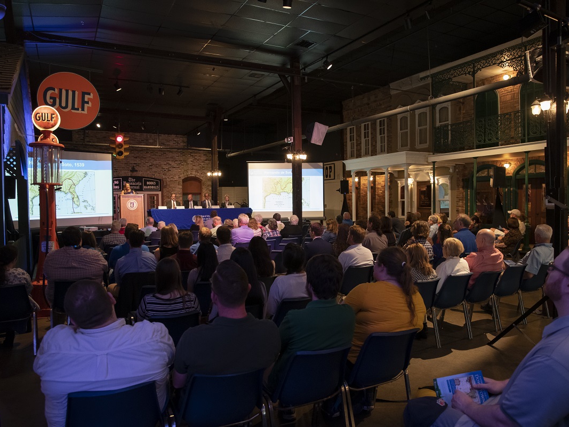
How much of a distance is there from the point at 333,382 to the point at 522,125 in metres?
10.9

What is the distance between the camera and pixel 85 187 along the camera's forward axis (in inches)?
356

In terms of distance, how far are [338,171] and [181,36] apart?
1003 cm

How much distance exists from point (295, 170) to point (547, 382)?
10.2m

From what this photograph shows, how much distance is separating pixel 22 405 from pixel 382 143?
14011 mm

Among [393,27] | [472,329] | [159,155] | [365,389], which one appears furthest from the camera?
[159,155]

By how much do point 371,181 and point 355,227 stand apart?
11.9 m

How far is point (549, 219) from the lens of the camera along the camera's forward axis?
5.17 meters

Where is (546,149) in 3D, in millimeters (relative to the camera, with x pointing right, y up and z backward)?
(3266, 801, -5206)

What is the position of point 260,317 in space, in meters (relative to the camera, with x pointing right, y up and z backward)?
(-0.20, -0.85, -3.48)

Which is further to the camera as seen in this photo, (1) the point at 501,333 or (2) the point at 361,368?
(1) the point at 501,333

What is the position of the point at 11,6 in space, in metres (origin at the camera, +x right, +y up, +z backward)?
(-4.53, 3.45, -7.18)

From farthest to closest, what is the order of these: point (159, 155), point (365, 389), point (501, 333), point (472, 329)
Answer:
point (159, 155) → point (472, 329) → point (501, 333) → point (365, 389)

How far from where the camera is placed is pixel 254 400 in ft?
7.00

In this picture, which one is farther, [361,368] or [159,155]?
[159,155]

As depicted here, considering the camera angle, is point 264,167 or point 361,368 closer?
point 361,368

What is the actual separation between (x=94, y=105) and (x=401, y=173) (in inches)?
448

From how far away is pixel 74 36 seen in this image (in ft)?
29.5

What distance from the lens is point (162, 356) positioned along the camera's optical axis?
1.99 metres

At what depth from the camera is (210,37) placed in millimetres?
9146

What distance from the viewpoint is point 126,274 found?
402 cm

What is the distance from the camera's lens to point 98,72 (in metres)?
10.7

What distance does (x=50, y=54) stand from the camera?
9941mm
